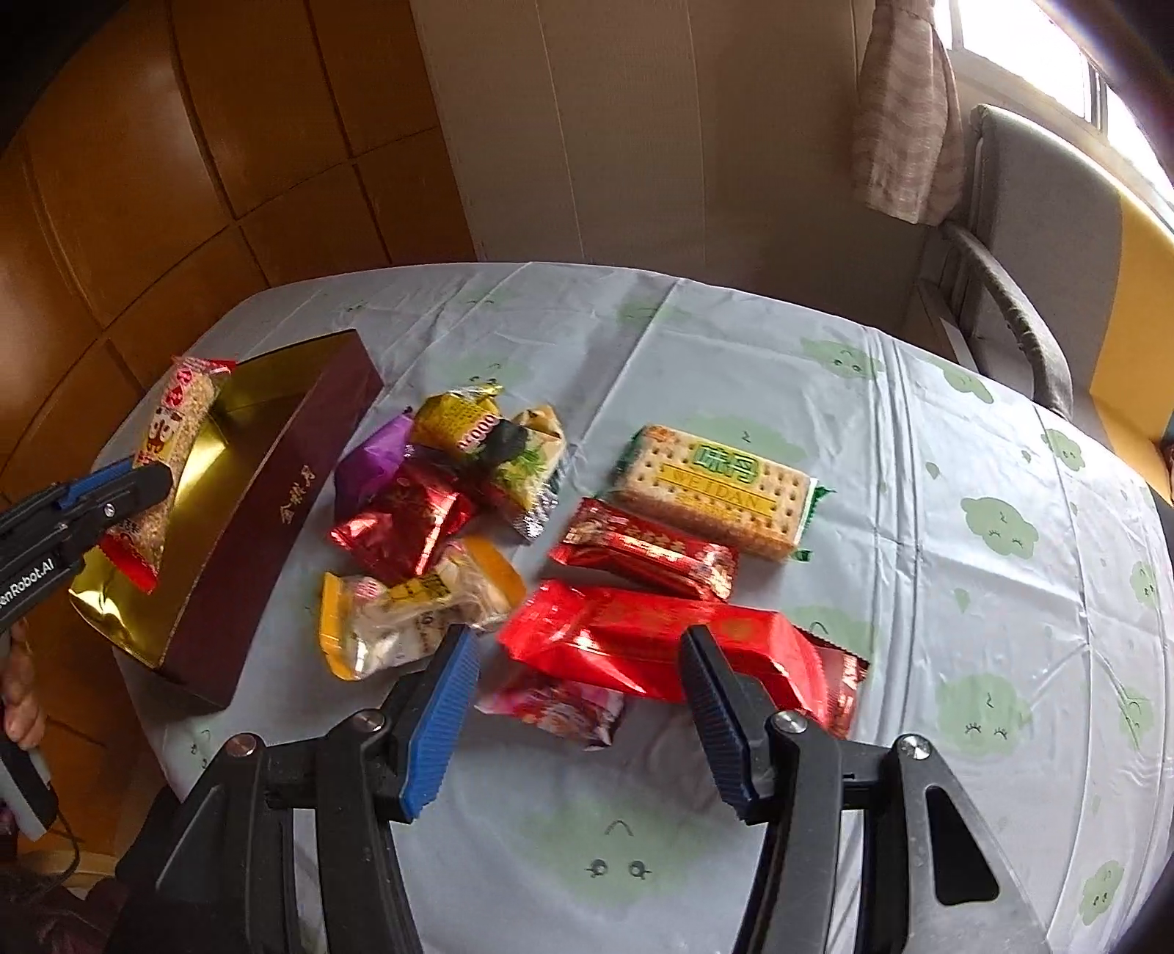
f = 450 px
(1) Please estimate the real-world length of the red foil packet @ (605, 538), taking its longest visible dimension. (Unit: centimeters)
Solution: 8.0cm
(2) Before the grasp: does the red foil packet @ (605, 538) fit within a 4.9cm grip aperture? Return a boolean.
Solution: true
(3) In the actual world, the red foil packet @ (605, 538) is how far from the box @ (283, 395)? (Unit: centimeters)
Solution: 35.4cm
